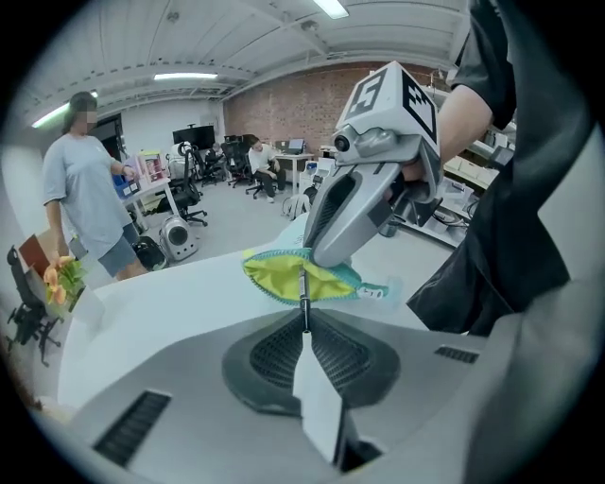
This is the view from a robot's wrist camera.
**In this image, is the spot at (252, 127) over 6.5 feet away from the camera?**
yes

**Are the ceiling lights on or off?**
They are on

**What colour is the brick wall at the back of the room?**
Reddish brown

**Which is closer to the camera if you compare the spot at (190, 281) and the spot at (302, 288)?**
spot at (302, 288)

**Can you tell how far the spot at (262, 195) is from the camera? I need it in feet. Leave out the unit.**
8.6

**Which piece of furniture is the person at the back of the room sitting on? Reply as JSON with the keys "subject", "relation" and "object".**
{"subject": "person at the back", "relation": "on", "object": "chair"}

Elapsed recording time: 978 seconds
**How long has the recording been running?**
The recording has been running for 978 seconds.

